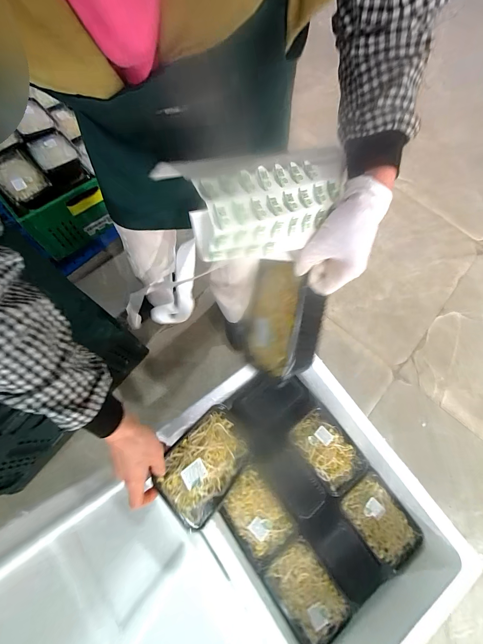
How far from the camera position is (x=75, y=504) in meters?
0.41

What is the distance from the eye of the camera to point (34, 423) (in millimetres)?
761

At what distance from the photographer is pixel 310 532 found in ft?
2.16

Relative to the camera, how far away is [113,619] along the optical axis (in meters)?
0.37

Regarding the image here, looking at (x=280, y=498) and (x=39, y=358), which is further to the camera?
(x=280, y=498)

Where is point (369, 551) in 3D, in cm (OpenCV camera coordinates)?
(28.9, 52.0, 65.1)

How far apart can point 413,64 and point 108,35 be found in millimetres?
286

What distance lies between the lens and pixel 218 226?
0.834ft

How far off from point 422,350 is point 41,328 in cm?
135.4

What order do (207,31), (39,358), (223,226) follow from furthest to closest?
(39,358) > (223,226) > (207,31)

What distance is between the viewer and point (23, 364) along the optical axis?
283mm

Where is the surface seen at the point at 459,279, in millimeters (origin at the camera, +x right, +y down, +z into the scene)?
(1005, -198, 1327)

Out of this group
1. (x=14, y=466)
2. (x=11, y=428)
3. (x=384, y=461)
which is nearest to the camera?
(x=384, y=461)

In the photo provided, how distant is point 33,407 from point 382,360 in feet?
4.04

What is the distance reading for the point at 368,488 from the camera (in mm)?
690

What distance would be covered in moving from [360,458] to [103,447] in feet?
3.12

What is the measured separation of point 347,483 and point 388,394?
1.978 ft

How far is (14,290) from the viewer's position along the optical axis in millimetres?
292

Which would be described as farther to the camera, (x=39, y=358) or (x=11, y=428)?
(x=11, y=428)

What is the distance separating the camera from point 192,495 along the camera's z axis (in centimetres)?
45.7

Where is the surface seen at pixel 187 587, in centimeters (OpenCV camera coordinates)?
(-8.9, 43.6, 47.2)

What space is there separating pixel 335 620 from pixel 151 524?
47.0 centimetres
